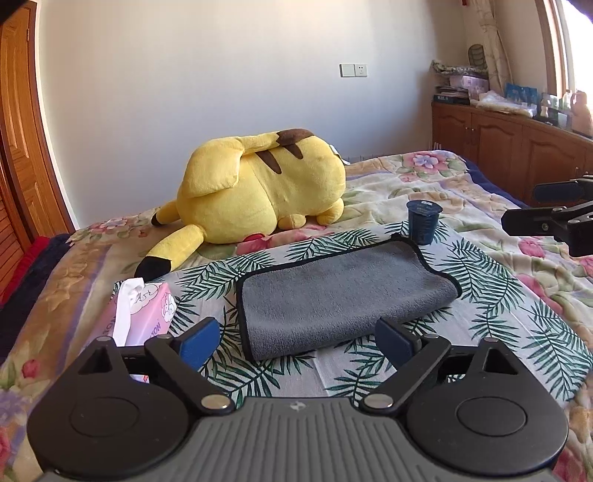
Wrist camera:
The folded grey towel at pixel 345,301 from the bed at pixel 482,193, distance?
Around 66.9 centimetres
Out of the spot at 346,86 and the spot at 294,385, which one is the farther away?
The spot at 346,86
Out of the spot at 343,58 and the folded grey towel at pixel 345,301, which one is the farther away?
The spot at 343,58
how far behind the spot at 282,195, depth-wise, is the bed at pixel 482,193?
Around 13.4 centimetres
